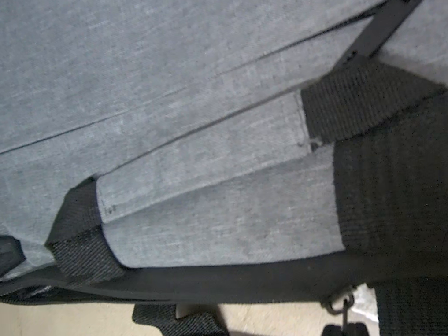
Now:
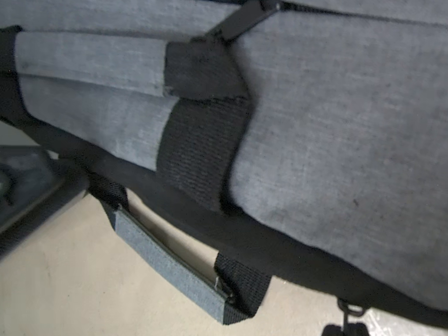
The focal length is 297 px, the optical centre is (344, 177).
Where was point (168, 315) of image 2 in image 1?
out of view
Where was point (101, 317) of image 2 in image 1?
out of view
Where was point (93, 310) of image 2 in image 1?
out of view
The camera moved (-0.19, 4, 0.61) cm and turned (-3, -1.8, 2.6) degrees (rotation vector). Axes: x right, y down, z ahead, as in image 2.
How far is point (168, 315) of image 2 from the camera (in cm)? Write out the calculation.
Match in image 1: out of view, so can't triangulate
Estimated depth ≈ 19.0 cm
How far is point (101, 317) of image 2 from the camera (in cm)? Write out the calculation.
Match in image 1: out of view, so can't triangulate
Estimated depth ≈ 22.0 cm
